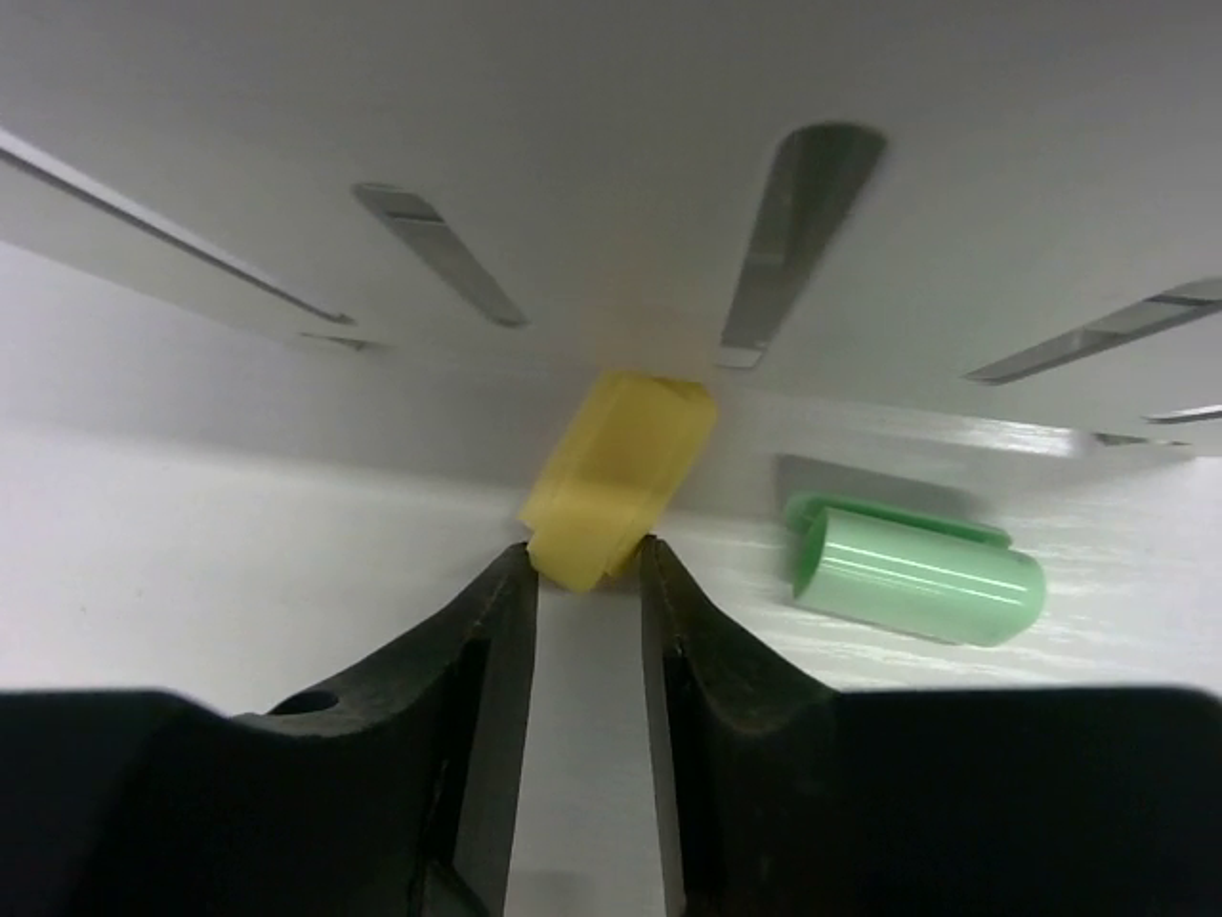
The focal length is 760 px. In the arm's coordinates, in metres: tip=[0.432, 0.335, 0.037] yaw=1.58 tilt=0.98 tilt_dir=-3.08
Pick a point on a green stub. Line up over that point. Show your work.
Green stub: at (911, 566)
Spot straight below the gripper: (588, 562)
Gap right in the image ≈ 0.058 m
Gap up in the image ≈ -0.002 m
Image right, in the arm's axes = (cos(yaw), sin(yaw)) = (cos(1.58), sin(1.58)) = (-0.009, 1.000)
Image up, in the arm's axes = (-sin(yaw), cos(yaw)) = (-1.000, -0.009)
Move = gap right * image right + gap up * image up = 0.058 * (-0.009, 1.000) + (-0.002) * (-1.000, -0.009) = (0.001, 0.058) m
Target = tip + move = (0.432, 0.335) + (0.001, 0.058) = (0.433, 0.393) m
Length of the move = sqrt(0.001^2 + 0.058^2) = 0.058 m
Lined up to begin with (within 0.02 m)? 0.058 >= 0.02, so no
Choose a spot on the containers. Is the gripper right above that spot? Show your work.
Containers: at (575, 172)
Spot straight below the gripper: (588, 562)
Gap right in the image ≈ 0.012 m
Gap up in the image ≈ 0.027 m
Image right, in the arm's axes = (cos(yaw), sin(yaw)) = (cos(1.58), sin(1.58)) = (-0.009, 1.000)
Image up, in the arm's axes = (-sin(yaw), cos(yaw)) = (-1.000, -0.009)
Move = gap right * image right + gap up * image up = 0.012 * (-0.009, 1.000) + 0.027 * (-1.000, -0.009) = (-0.027, 0.012) m
Target = tip + move = (0.432, 0.335) + (-0.027, 0.012) = (0.405, 0.347) m
Length of the move = sqrt((-0.027)^2 + 0.012^2) = 0.030 m
Lined up (within 0.02 m)? 0.030 >= 0.02, so no
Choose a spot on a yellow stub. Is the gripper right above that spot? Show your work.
Yellow stub: at (613, 474)
Spot straight below the gripper: (588, 562)
Gap right in the image ≈ 0.006 m
Gap up in the image ≈ 0.016 m
Image right, in the arm's axes = (cos(yaw), sin(yaw)) = (cos(1.58), sin(1.58)) = (-0.009, 1.000)
Image up, in the arm's axes = (-sin(yaw), cos(yaw)) = (-1.000, -0.009)
Move = gap right * image right + gap up * image up = 0.006 * (-0.009, 1.000) + 0.016 * (-1.000, -0.009) = (-0.016, 0.006) m
Target = tip + move = (0.432, 0.335) + (-0.016, 0.006) = (0.416, 0.341) m
Length of the move = sqrt((-0.016)^2 + 0.006^2) = 0.017 m
Lined up (within 0.02 m)? 0.017 < 0.02, so yes
